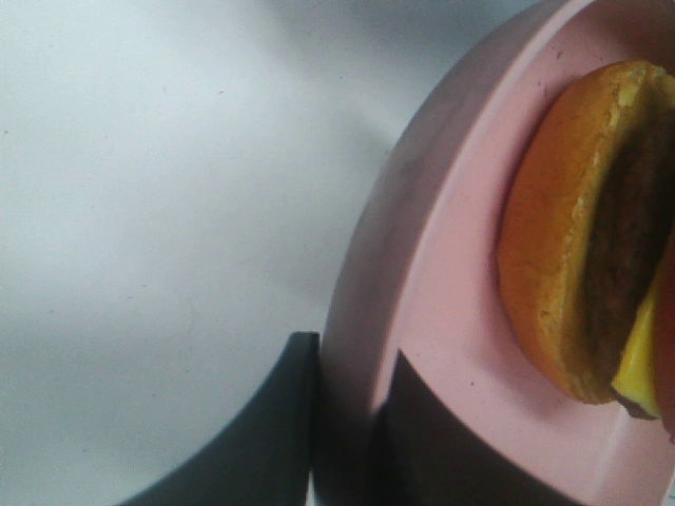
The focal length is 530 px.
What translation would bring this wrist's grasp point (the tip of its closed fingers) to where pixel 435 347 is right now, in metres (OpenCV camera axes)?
(0.024, -0.003, 0.010)

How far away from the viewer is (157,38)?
22.4 cm

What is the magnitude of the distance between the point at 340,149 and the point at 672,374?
204 mm

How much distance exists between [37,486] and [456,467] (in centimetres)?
23.9

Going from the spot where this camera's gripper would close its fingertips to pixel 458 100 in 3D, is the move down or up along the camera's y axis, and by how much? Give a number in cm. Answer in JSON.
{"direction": "up", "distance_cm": 5.3}

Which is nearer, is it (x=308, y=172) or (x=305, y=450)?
(x=305, y=450)

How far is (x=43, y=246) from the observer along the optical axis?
0.708ft

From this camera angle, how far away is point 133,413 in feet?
0.835

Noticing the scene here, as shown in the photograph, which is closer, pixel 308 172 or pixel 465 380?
pixel 465 380

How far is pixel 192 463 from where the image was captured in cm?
6.9

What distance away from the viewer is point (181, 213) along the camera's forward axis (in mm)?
247

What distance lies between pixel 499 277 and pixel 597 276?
0.96 inches

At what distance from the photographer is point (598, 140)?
125 millimetres

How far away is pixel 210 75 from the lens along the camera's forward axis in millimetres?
240

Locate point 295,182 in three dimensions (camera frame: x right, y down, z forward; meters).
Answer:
(-0.022, -0.026, 0.279)

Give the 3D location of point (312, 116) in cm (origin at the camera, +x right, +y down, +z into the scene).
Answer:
(-1.3, -6.1, 27.6)

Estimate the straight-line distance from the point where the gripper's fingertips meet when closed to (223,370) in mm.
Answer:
174

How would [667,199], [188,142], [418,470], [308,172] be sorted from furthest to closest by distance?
[308,172] → [188,142] → [667,199] → [418,470]

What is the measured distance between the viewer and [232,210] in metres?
0.261

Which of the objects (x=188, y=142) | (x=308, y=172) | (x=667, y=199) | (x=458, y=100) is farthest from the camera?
(x=308, y=172)

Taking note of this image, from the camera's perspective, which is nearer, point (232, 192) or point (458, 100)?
point (458, 100)

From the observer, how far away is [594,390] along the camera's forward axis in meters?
0.133

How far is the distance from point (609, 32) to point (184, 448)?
0.856ft

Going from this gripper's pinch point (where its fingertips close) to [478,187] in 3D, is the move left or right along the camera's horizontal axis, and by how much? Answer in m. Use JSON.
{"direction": "right", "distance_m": 0.036}

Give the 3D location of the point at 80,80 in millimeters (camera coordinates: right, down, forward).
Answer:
(-102, -60, 210)

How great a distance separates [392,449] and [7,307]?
0.198 m

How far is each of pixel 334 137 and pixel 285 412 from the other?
8.69 inches
